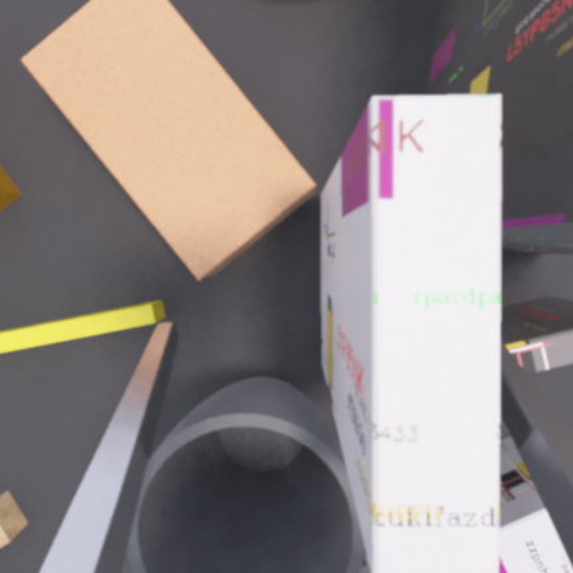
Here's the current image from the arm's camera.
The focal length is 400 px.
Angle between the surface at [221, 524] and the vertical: 11 deg
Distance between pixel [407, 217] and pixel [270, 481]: 17.0 cm
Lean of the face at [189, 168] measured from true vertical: 90 deg
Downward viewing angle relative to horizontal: 84 deg
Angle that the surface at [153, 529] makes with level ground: 87 deg
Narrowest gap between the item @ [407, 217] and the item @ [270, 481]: 0.5 cm
